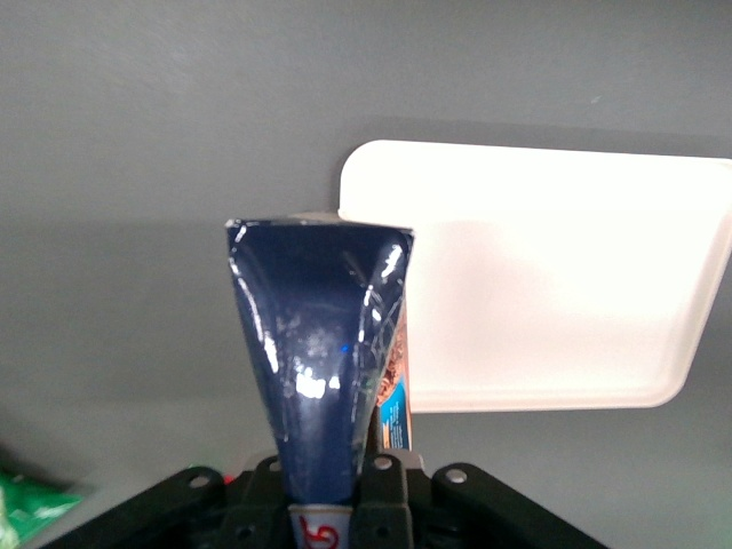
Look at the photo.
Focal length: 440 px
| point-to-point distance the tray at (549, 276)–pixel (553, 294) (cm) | 1.7 |
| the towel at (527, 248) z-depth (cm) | Towel not visible |
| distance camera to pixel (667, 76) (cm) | 30.2 |
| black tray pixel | No black tray in view |
